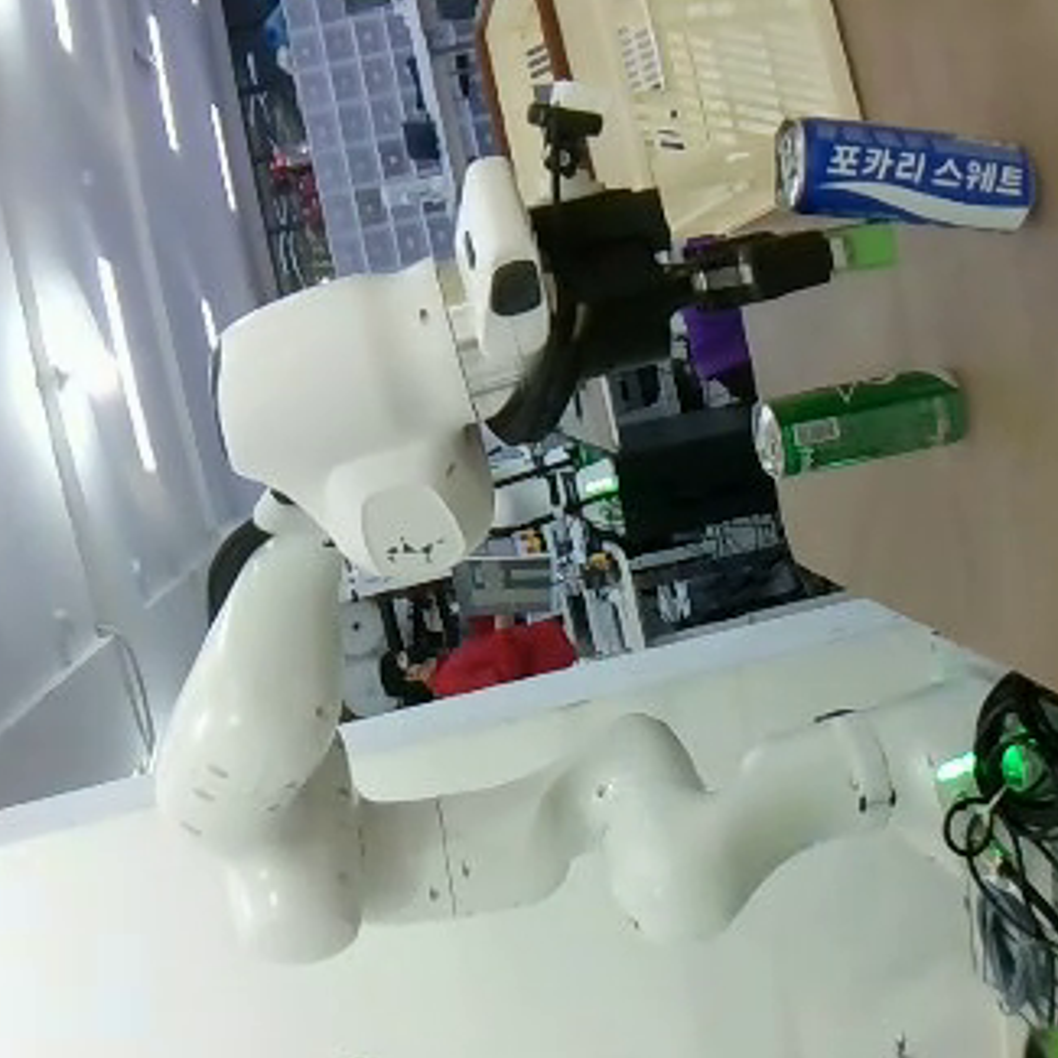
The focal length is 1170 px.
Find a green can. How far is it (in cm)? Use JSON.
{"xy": [861, 421], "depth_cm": 71.2}
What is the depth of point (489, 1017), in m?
2.136
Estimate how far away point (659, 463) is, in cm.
355.2
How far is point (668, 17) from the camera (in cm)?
69.5
